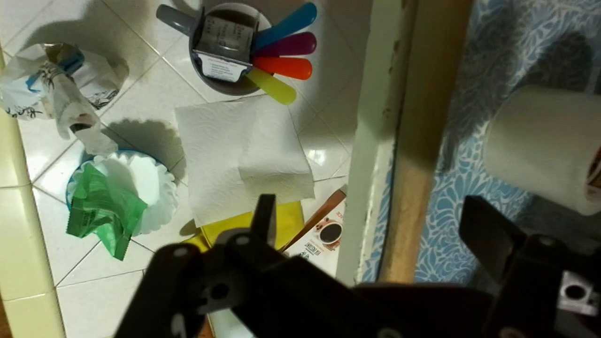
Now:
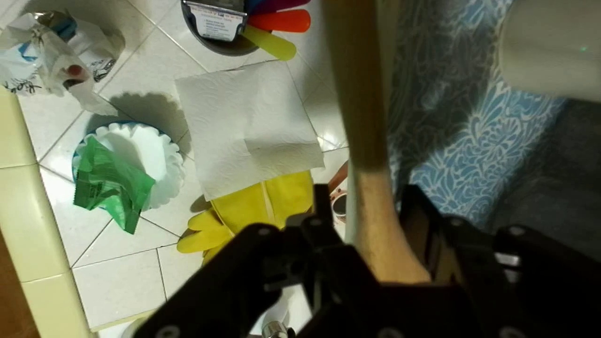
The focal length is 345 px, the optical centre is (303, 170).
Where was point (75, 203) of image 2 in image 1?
[68, 231]
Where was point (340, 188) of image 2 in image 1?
[328, 217]
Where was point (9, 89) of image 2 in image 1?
[10, 114]
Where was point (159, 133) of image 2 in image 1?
[156, 163]
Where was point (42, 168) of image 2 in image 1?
[35, 188]
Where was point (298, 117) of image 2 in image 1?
[292, 148]
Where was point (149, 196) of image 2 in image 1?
[140, 221]
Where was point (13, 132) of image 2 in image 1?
[10, 153]
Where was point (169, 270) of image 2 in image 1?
hidden
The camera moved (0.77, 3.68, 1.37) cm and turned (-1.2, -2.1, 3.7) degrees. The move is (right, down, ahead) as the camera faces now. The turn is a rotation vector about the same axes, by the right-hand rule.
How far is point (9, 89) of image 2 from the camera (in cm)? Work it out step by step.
Match in image 1: (10, 114)
Lens distortion: small
Corrected for the turn = (10, 114) rotated by (1.2, 2.1, -3.7) degrees = (27, 126)
Parallax in y = 126 − 89 = 37 px
Pixels from centre = 126 − 170 = -44 px
Depth = (focal length × move down − pixels from centre × move ahead) / parallax = (345 × 3.68 − (-44) × 1.37) / 37 = (1269.6 − (-60.28)) / 37 = 1329.88 / 37 = 35.9 cm
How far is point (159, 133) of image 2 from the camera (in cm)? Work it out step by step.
Match in image 1: (156, 163)
Lens distortion: small
Corrected for the turn = (156, 163) rotated by (1.2, 2.1, -3.7) degrees = (170, 165)
Parallax in y = 165 − 133 = 32 px
Pixels from centre = 165 − 170 = -5 px
Depth = (focal length × move down − pixels from centre × move ahead) / parallax = (345 × 3.68 − (-5) × 1.37) / 32 = (1269.6 − (-6.85)) / 32 = 1276.45 / 32 = 39.9 cm
